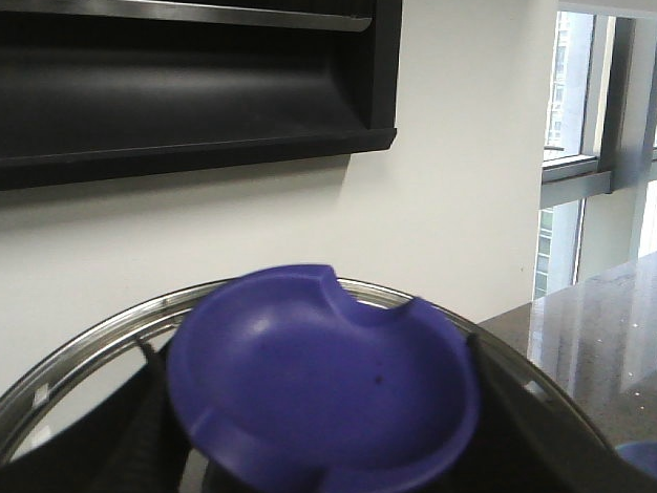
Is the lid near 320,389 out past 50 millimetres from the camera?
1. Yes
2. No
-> 1.
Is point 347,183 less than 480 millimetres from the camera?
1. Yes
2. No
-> 2.
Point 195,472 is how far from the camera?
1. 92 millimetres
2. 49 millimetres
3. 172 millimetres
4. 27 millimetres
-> 1.
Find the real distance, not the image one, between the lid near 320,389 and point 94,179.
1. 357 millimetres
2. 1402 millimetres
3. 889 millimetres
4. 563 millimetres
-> 1.
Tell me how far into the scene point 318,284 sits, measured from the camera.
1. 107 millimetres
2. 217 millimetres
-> 1.
